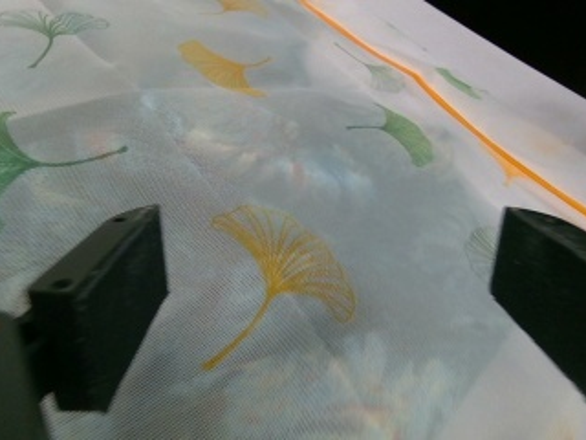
is the camera less than 35 centimetres away from the spot at pixel 411,312 yep
What's the straight distance from the spot at pixel 284,195 over to the spot at pixel 345,32? Round it. Write numbers in words. twenty-six centimetres
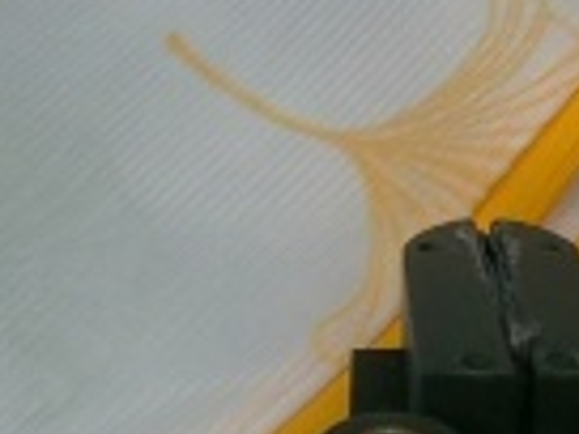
is the camera less than 20 centimetres away from the spot at pixel 547,125 yep
What's the straight distance from the spot at pixel 57,6 over to the spot at pixel 487,125? Round it. Write numbers in words. seven centimetres
